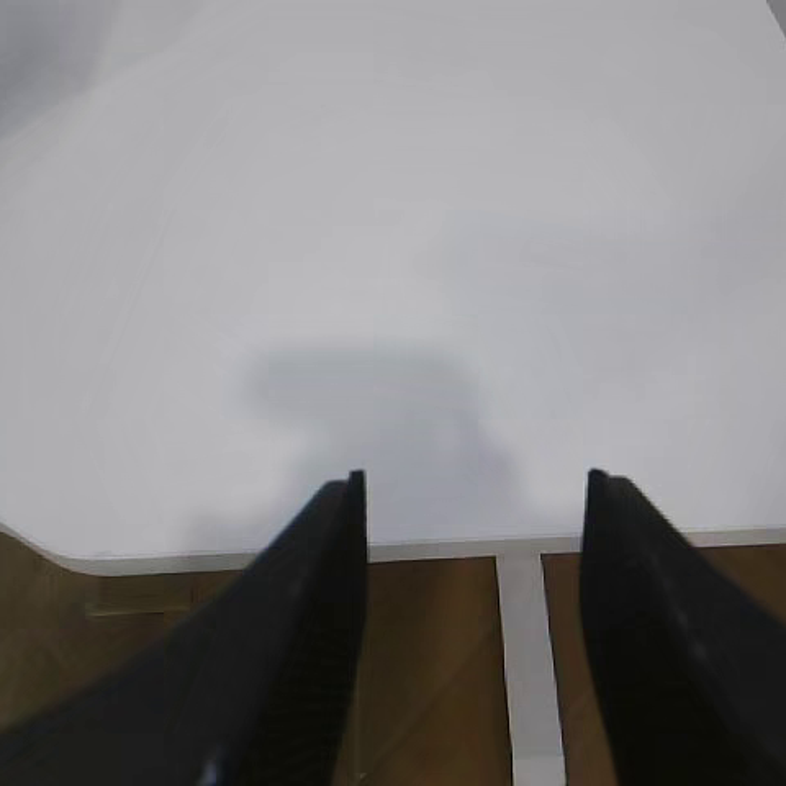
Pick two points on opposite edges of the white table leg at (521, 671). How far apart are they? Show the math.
True size ~ 6.2 cm
Edge pixels: (504, 673), (552, 669)
Size in the image = sqrt((552 - 504)**2 + (673 - 669)**2) = 48 px
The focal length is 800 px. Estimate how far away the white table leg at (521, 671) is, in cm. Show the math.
Distance = focal length * true size / size in the image = 800 * 6.2 / 48 = 103.3 cm
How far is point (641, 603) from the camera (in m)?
0.090
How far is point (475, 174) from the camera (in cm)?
45.1
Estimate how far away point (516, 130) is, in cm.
47.5
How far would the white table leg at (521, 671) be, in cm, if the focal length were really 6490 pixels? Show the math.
Distance = focal length * true size / size in the image = 6490 * 6.2 / 48 = 838.3 cm
